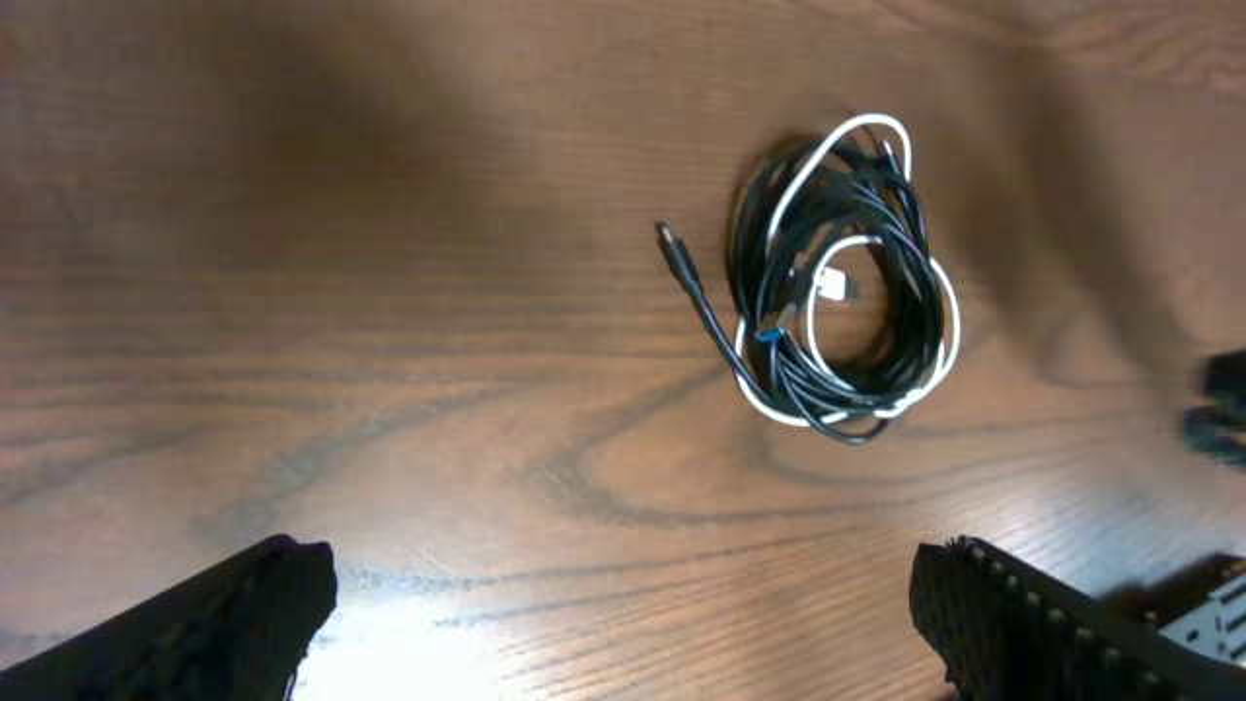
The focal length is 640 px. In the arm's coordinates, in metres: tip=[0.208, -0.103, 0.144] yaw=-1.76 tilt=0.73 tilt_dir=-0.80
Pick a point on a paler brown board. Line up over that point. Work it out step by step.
Paler brown board: at (357, 347)
Spot straight below the gripper: (429, 485)
Offset right in the picture ≈ -0.028 m
Offset up in the picture ≈ 0.050 m
Picture right, in the arm's axes = (cos(yaw), sin(yaw)) = (cos(-1.76), sin(-1.76)) = (-0.188, -0.982)
Picture up, in the arm's axes = (-sin(yaw), cos(yaw)) = (0.982, -0.188)
Move = offset right · picture right + offset up · picture up = -0.028 · (-0.188, -0.982) + 0.050 · (0.982, -0.188) = (0.054, 0.018) m
Goal = tip + move = (0.208, -0.103) + (0.054, 0.018) = (0.262, -0.085) m
Length of the move = √(0.054² + 0.018²) = 0.057 m
Lined up before moving (within 0.02 m)? 0.057 ≥ 0.02, so no
